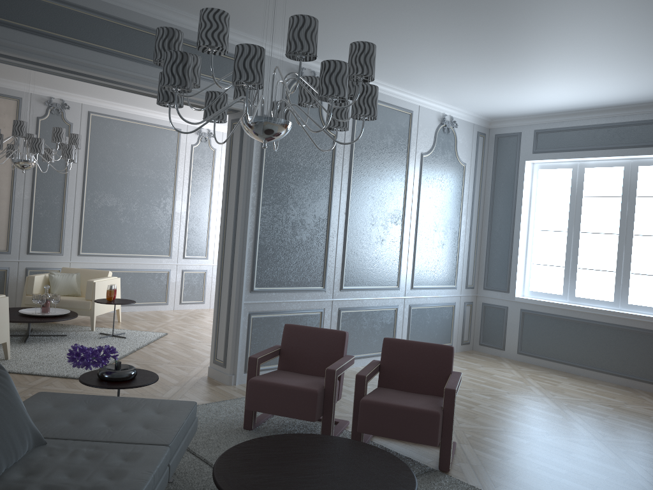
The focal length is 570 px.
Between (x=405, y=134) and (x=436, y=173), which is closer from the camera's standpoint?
(x=405, y=134)

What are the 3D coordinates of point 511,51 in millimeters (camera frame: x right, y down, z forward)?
(1407, -1390, 4293)

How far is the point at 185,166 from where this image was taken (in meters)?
8.12

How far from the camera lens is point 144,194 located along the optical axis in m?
7.72

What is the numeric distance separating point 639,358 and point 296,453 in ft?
13.8

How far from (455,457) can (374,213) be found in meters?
2.66

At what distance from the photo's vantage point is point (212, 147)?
837cm

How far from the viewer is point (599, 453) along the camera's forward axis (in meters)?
3.60

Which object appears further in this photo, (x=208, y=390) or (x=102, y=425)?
(x=208, y=390)

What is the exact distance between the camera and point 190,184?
26.8ft

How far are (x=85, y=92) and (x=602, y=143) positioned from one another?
5.89m

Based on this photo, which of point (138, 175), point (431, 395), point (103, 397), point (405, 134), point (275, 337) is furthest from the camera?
point (138, 175)

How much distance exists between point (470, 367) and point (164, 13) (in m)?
4.35

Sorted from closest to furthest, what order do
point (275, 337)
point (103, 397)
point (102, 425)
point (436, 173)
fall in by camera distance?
point (102, 425)
point (103, 397)
point (275, 337)
point (436, 173)

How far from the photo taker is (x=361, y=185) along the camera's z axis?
536 centimetres

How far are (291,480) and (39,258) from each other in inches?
224

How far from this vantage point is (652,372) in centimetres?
533

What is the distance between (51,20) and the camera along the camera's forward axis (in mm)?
3474

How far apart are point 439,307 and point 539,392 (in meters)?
1.53

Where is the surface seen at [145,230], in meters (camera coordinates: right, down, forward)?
(-2.49, -0.07, 7.76)

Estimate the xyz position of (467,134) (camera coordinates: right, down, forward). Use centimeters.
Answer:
(162, -115, 647)

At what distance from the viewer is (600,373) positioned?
5.68 metres

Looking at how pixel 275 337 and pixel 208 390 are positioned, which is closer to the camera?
pixel 208 390
